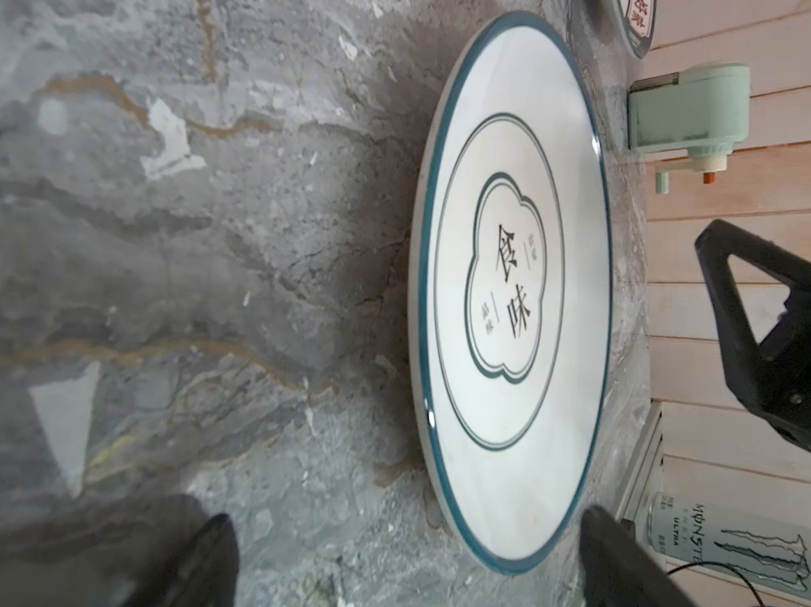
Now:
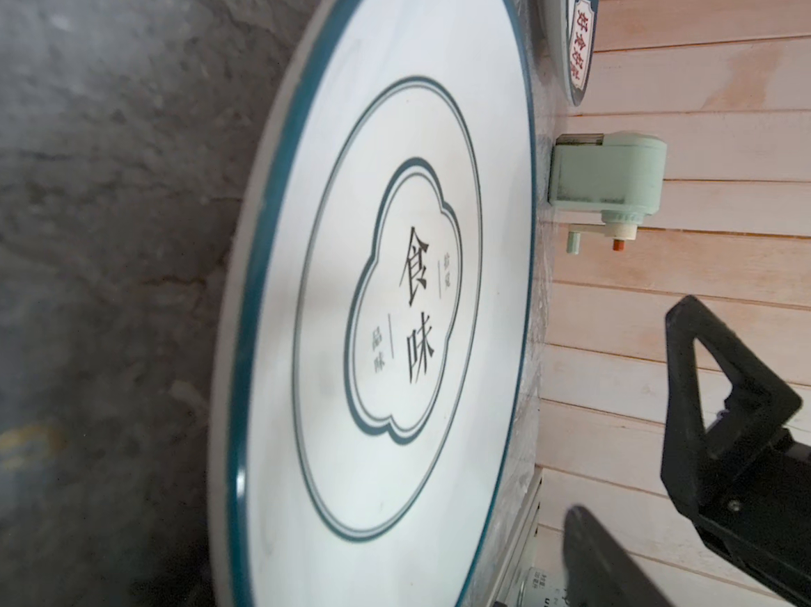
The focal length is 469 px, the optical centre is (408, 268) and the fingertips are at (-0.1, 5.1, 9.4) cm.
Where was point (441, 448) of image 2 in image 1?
[548, 385]
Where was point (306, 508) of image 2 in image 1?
[459, 428]
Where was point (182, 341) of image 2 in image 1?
[376, 332]
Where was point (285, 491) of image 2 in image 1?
[442, 414]
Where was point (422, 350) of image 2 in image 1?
[520, 312]
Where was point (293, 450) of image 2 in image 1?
[445, 393]
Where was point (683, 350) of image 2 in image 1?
[719, 271]
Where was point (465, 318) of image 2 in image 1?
[554, 280]
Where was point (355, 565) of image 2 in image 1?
[496, 466]
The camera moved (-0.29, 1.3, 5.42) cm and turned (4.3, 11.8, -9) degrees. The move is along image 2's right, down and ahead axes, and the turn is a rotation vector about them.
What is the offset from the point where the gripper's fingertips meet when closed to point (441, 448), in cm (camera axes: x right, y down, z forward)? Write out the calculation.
Match in image 1: (548, 385)
Lens distortion: small, but non-square pixels can throw off triangulation
Depth by eye: about 18.8 cm
Right of the camera: about 1.3 cm
Down from the camera: about 6.8 cm
Offset = (right, down, depth) - fingertips = (1.3, 6.8, 18.8) - (-0.1, 5.1, 9.4) = (1.4, 1.7, 9.4) cm
Between the fingers? no
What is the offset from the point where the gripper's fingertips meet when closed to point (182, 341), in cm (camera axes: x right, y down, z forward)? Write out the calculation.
Match in image 1: (376, 332)
Lens distortion: small
Without the rotation = (376, 332) rotated by (-4.3, -11.8, 9) degrees = (262, 358)
Disparity in x = 262 - 182 = 80 px
Pixels from centre = 262 - 408 = -146 px
Depth = (focal length * move right - pixels from centre * move ahead) / disparity = (469 * (-0.29) - (-146) * 5.42) / 80 = (-136.01 - (-791.32)) / 80 = 655.31 / 80 = 8.2 cm
Right of the camera = (x - centre x) * depth / focal length = (182 - 408) * 8.2 / 469 = -4.0 cm
Down from the camera = (y - centre y) * depth / focal length = (341 - 268) * 8.2 / 469 = 1.3 cm
Offset = (right, down, depth) - fingertips = (-4.0, 1.3, 8.2) - (-0.1, 5.1, 9.4) = (-3.9, -3.8, -1.2) cm
Between the fingers? no
